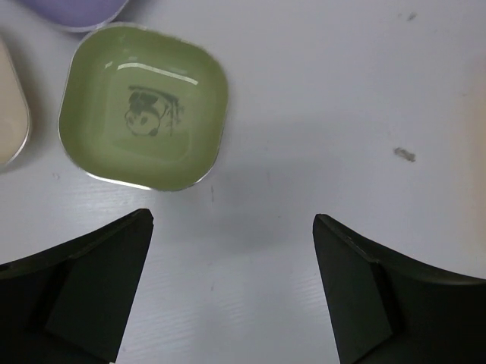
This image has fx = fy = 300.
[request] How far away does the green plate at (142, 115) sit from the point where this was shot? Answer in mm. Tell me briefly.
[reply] The camera is separated from the green plate at (142, 115) by 301 mm.
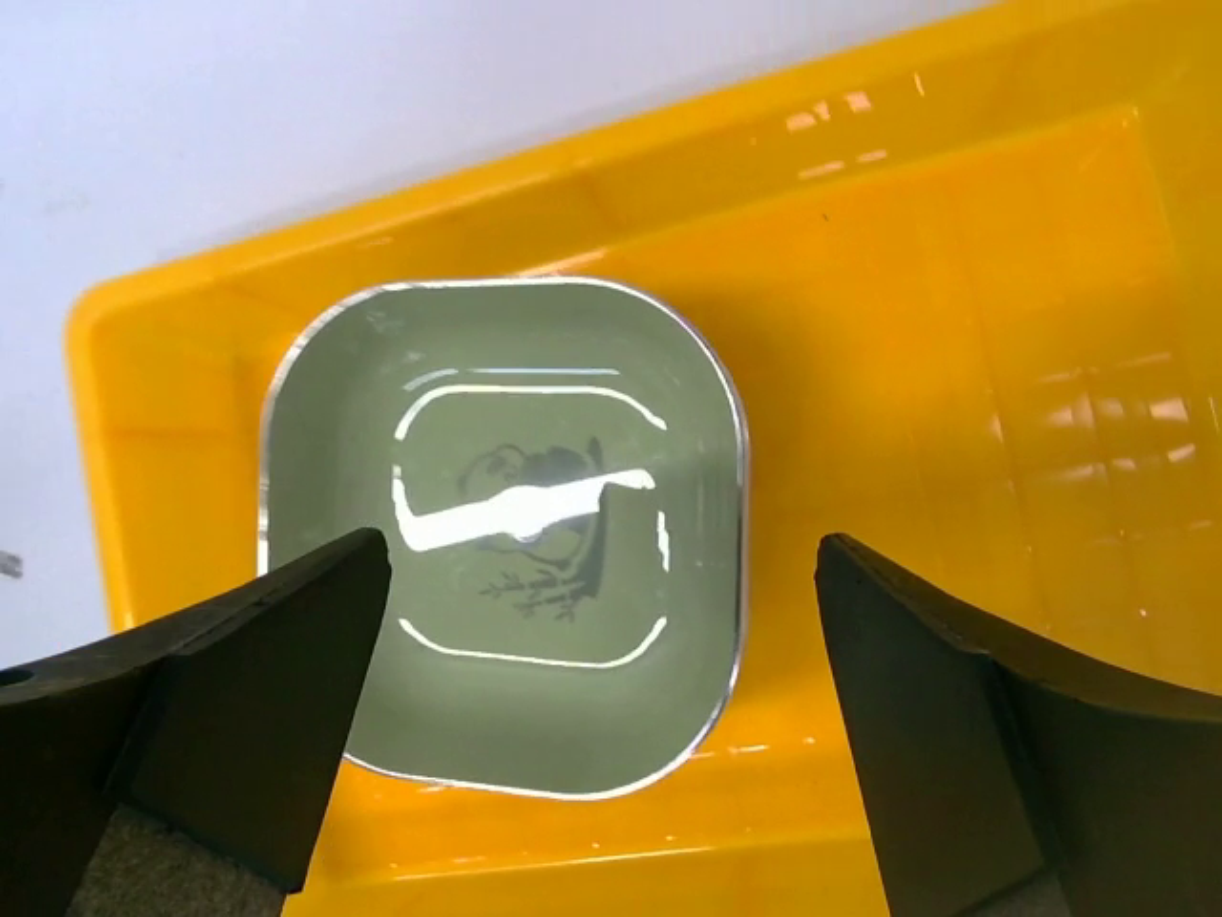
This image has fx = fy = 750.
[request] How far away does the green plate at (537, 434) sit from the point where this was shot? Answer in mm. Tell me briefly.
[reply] The camera is separated from the green plate at (537, 434) by 237 mm.
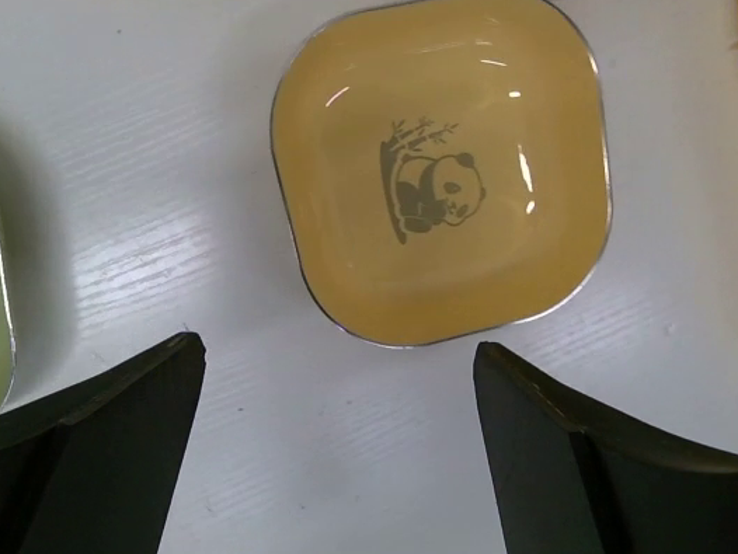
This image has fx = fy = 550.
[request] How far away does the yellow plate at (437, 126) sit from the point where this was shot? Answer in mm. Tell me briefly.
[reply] The camera is separated from the yellow plate at (437, 126) by 263 mm.
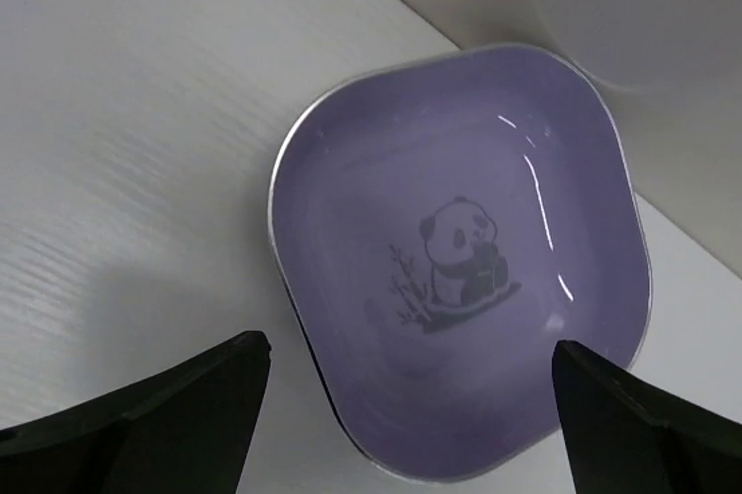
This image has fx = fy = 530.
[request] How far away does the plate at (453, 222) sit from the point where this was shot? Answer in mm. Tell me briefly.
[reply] The camera is separated from the plate at (453, 222) by 213 mm.
